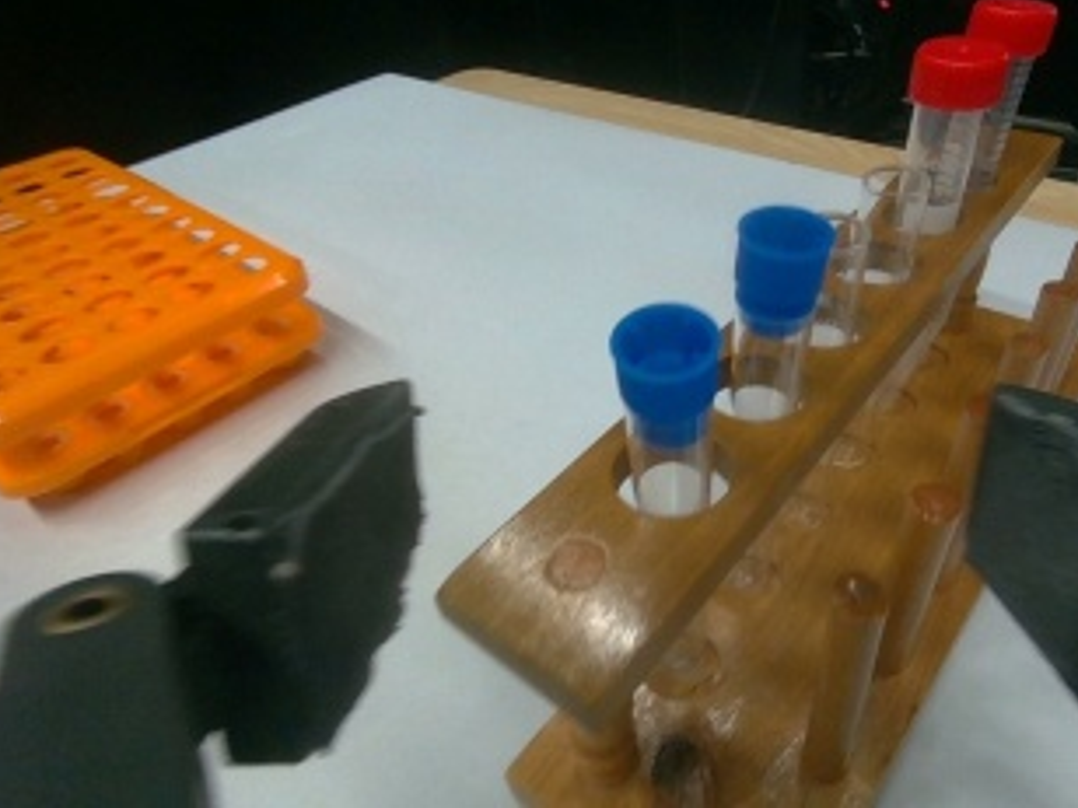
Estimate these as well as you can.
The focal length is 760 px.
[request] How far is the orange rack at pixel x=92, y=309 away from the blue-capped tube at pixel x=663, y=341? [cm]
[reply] I get 27.9 centimetres.
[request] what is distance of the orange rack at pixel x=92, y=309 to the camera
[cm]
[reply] Looks like 28.6 centimetres.
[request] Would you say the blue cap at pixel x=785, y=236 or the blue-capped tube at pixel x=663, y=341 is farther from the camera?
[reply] The blue cap.
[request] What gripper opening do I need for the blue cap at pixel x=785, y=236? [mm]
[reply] Looks like 14 millimetres.
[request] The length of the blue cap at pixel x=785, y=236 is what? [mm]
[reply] It's 22 millimetres long.
